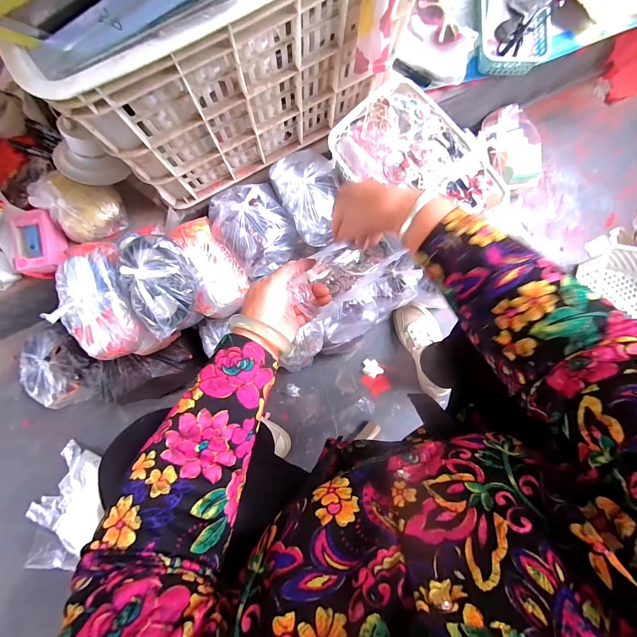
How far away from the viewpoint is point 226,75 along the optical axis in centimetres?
37.6

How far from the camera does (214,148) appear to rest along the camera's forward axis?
1.605 feet

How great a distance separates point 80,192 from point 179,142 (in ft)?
0.806

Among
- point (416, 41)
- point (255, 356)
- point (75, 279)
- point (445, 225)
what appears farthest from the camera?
point (416, 41)

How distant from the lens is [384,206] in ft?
0.993

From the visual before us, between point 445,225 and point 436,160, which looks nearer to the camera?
point 445,225

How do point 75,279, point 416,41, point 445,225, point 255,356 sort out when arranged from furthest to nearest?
point 416,41, point 75,279, point 255,356, point 445,225

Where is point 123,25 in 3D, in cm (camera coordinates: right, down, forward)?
(-18.8, -28.2, 29.1)

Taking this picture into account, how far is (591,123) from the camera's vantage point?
0.870m

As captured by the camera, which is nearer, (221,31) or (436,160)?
(221,31)

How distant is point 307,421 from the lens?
76.4 cm

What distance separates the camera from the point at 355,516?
0.224 meters

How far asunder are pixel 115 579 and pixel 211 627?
3.04 inches

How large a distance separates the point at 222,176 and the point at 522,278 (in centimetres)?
53.0

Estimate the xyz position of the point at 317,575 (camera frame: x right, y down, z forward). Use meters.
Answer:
(0.000, 0.165, 0.194)

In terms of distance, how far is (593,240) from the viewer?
2.605 ft

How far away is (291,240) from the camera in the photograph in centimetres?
59.2

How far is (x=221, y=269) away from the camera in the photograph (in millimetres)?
560

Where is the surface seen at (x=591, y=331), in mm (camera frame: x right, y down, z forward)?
(213, 10, 237)

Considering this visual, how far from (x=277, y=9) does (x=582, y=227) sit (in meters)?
0.889

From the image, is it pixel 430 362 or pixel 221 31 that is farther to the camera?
pixel 430 362

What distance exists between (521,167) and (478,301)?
0.656m

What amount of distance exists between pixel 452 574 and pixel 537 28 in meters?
0.905
